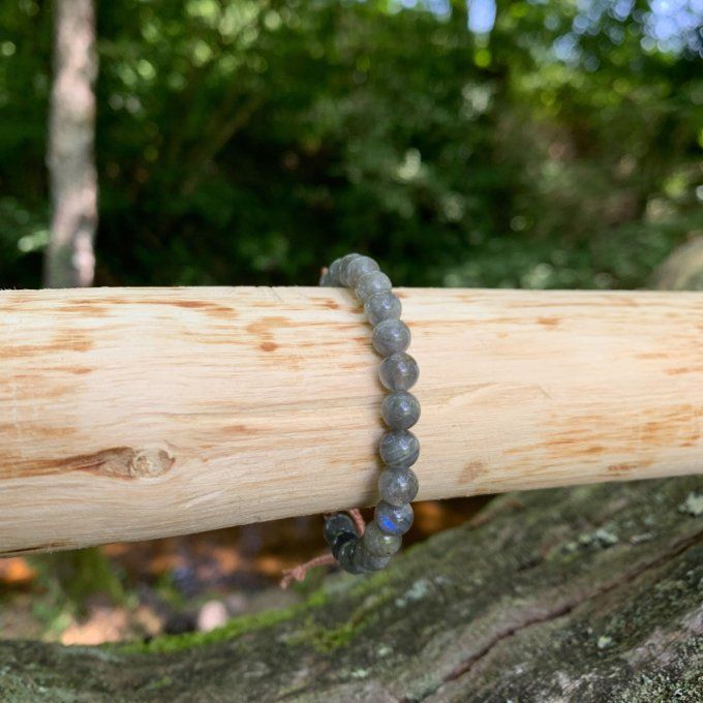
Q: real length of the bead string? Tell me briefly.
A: About 6.4 cm.
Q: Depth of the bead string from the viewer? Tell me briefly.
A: 21.3 cm.
